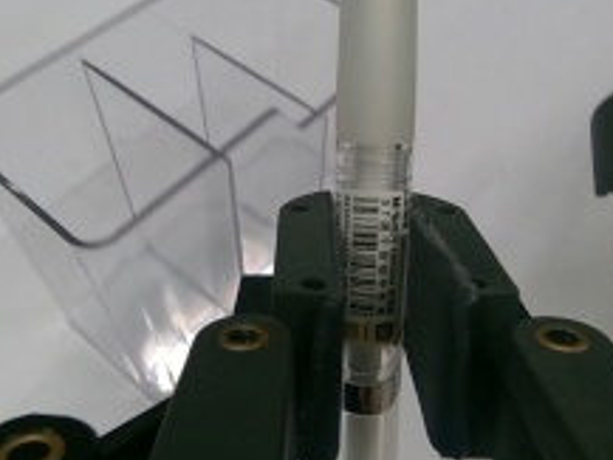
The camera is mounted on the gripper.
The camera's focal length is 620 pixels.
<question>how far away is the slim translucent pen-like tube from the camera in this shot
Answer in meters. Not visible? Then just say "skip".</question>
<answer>I'd estimate 0.093 metres.</answer>
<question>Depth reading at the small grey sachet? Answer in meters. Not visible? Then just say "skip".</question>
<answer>skip</answer>
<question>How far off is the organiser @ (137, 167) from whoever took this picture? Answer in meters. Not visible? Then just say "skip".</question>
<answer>0.210 metres from the camera.</answer>
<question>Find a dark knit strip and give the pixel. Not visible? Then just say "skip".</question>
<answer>skip</answer>
